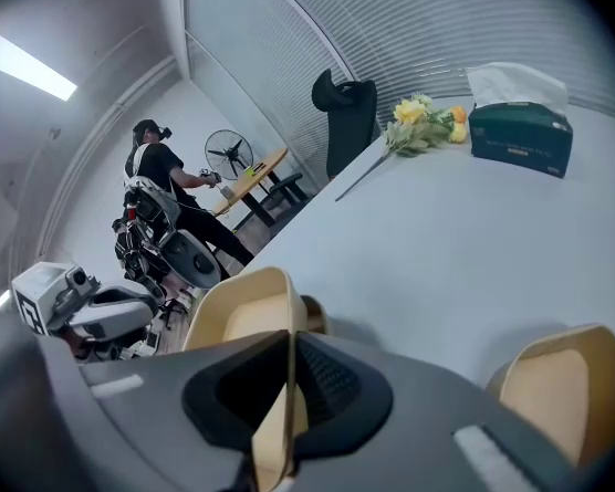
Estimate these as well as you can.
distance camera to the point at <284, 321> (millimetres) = 145
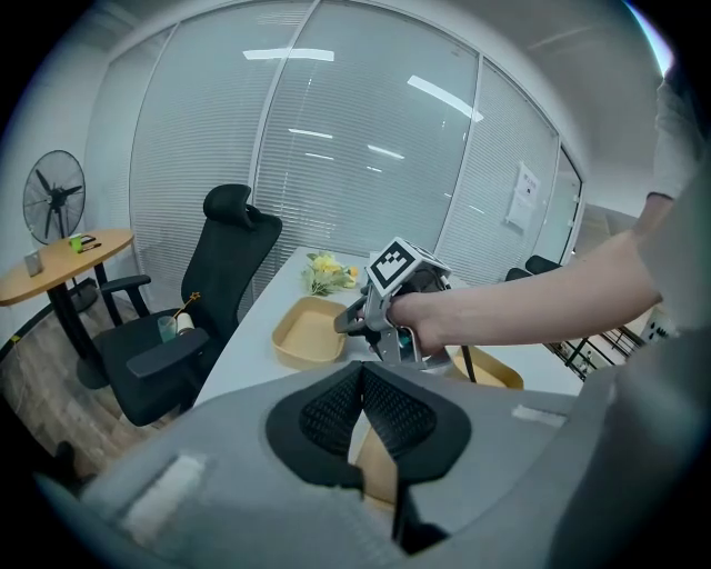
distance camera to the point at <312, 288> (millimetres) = 439
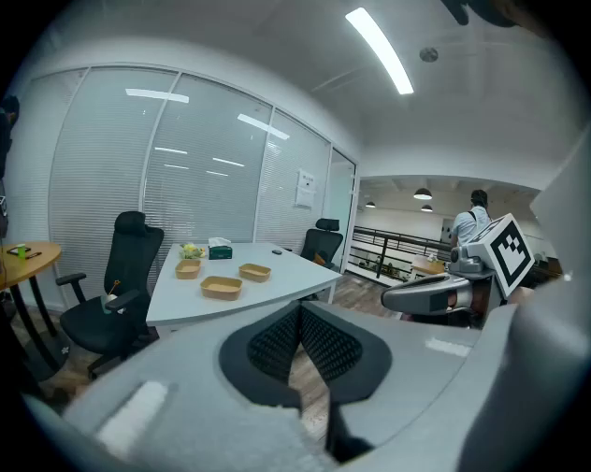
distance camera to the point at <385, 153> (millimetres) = 2372
